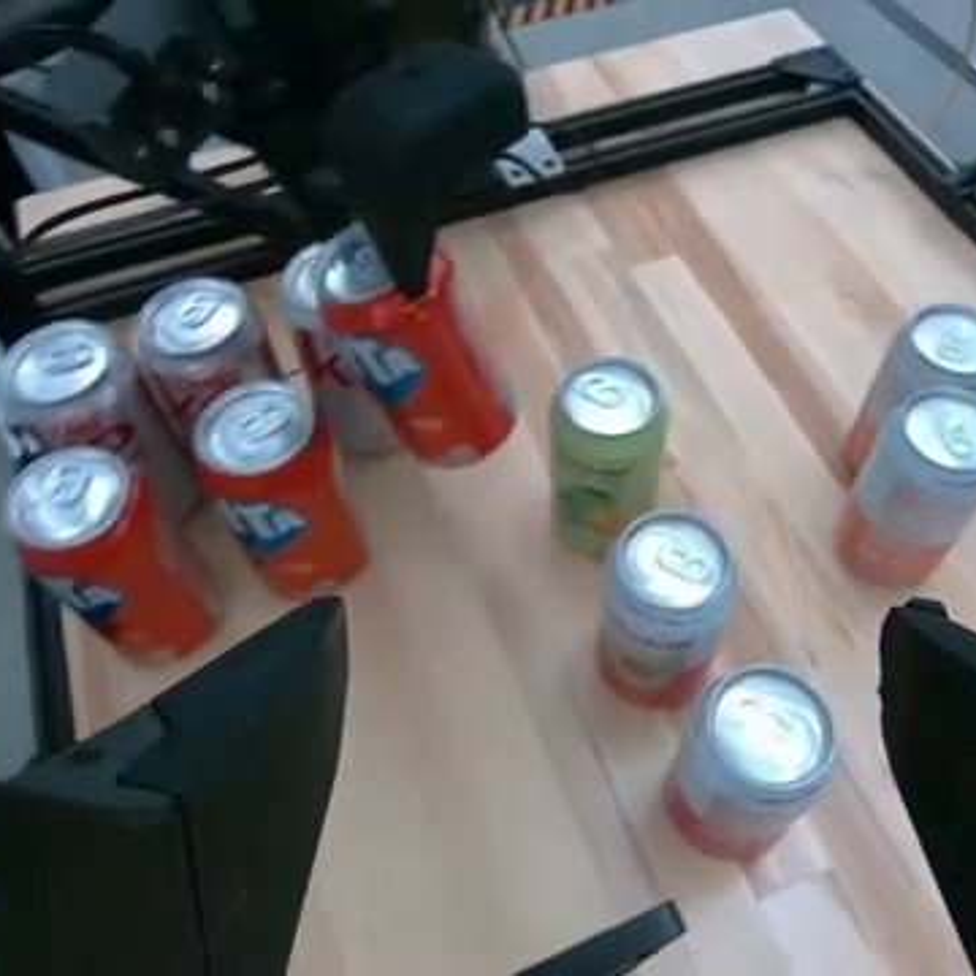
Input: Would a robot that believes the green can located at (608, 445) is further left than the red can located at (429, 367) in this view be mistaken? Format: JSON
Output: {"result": "yes"}
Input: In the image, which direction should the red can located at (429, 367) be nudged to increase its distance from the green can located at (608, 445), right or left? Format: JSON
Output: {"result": "left"}
